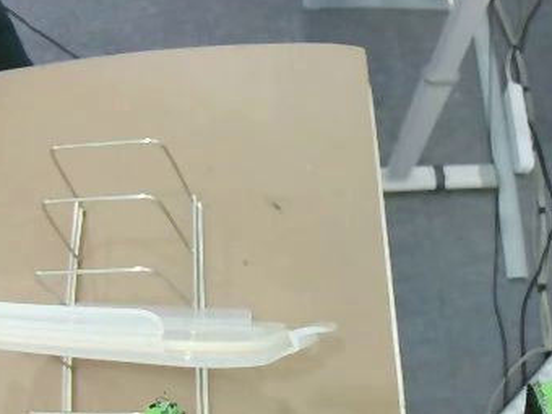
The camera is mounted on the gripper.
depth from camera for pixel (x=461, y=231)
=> About 1500mm
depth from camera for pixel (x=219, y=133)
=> About 456mm
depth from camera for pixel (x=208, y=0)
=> About 1864mm
